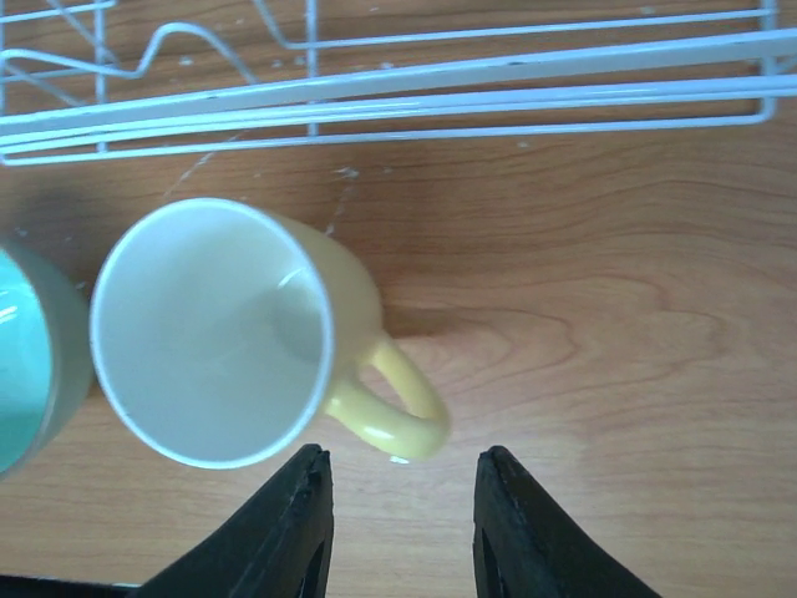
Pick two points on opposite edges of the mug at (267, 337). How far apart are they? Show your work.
Physical span ≈ 7.0 cm
Opposite edges: (261, 211), (273, 454)
Span in pixels = sqrt((273 - 261)^2 + (454 - 211)^2) = 243 px
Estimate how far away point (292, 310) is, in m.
0.239
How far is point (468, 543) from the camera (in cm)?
23.5
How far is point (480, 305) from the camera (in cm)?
22.9
